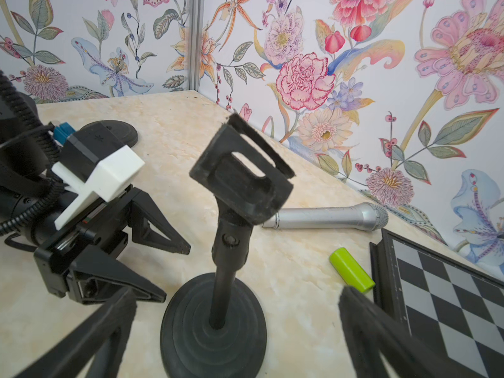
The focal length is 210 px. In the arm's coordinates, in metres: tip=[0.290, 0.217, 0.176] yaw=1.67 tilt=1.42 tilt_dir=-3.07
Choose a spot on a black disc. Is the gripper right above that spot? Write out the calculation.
Black disc: pixel (201, 351)
Going straight down, the gripper lands: below the picture
Offset right in the picture ≈ -0.008 m
Offset up in the picture ≈ 0.027 m
Picture right, in the arm's axes = (cos(yaw), sin(yaw)) = (cos(1.67), sin(1.67)) = (-0.099, 0.995)
Picture up, in the arm's axes = (-sin(yaw), cos(yaw)) = (-0.995, -0.099)
Move = offset right × picture right + offset up × picture up = -0.008 × (-0.099, 0.995) + 0.027 × (-0.995, -0.099) = (-0.026, -0.011) m
New position = tip + move = (0.290, 0.217) + (-0.026, -0.011) = (0.264, 0.206) m
Distance to move = √((-0.026)² + (-0.011)²) = 0.028 m
Lined up (within 0.02 m)? 0.028 ≥ 0.02, so no
